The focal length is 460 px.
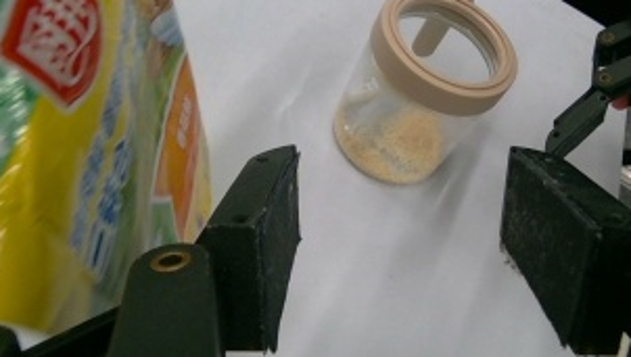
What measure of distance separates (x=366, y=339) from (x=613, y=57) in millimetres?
190

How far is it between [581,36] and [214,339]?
19.56 inches

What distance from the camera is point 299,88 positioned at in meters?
0.313

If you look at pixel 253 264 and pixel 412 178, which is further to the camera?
pixel 412 178

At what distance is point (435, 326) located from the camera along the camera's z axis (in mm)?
252

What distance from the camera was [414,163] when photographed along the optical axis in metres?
0.274

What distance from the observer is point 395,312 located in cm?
25.1

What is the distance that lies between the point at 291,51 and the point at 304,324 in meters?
0.192

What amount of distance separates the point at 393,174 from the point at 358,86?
62mm

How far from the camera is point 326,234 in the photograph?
26.4 centimetres

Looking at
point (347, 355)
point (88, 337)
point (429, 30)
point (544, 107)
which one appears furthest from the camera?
point (544, 107)

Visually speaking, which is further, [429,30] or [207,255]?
[429,30]

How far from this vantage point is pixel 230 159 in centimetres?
27.4

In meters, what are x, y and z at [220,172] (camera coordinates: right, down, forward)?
(-0.054, -0.004, 0.268)

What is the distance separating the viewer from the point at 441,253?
0.276m

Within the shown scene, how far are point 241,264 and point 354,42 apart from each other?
0.301m

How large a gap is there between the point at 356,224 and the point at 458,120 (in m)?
0.087

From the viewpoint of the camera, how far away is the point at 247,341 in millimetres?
77

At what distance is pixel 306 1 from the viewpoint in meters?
0.359

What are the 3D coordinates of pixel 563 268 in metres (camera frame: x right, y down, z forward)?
(0.043, 0.016, 0.075)

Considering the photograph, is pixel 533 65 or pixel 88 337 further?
pixel 533 65

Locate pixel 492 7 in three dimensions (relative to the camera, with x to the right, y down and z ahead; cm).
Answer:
(16.9, -16.4, 41.8)

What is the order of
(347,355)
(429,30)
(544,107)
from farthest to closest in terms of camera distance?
1. (544,107)
2. (429,30)
3. (347,355)
